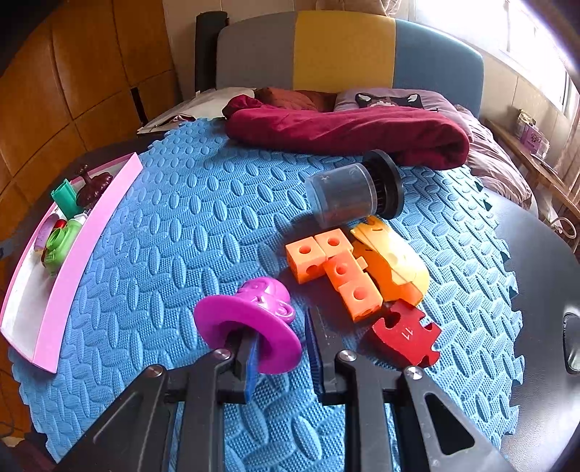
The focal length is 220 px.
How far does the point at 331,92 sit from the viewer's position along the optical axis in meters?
0.662

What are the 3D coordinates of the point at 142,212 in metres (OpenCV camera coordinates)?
(-0.157, -0.045, 0.206)

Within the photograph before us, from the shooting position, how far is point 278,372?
0.338 feet

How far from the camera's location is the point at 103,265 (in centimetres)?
16.5

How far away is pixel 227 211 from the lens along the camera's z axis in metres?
0.195

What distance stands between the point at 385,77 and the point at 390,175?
0.752 m

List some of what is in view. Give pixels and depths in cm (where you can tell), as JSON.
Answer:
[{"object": "blue foam mat", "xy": [181, 218], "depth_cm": 19.4}, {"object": "black cap", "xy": [387, 184], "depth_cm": 14.1}, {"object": "yellow wedge", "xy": [395, 261], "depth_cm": 12.4}, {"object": "tray", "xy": [91, 225]}, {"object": "crimson blanket", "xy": [344, 127], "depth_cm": 22.0}, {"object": "magenta hat-shaped toy", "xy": [250, 312], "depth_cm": 8.7}]

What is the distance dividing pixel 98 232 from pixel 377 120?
1.113ft

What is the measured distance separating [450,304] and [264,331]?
0.141 metres

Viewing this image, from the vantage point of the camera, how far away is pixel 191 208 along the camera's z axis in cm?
20.0

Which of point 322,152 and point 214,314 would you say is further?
point 322,152

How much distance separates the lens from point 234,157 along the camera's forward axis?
256mm

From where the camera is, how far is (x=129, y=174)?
233 mm

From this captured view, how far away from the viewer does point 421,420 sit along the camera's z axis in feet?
0.138

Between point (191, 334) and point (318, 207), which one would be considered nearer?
point (191, 334)

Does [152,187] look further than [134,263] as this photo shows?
Yes

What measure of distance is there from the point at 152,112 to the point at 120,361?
4.497ft

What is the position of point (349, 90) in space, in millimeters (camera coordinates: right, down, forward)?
(221, -560, 591)
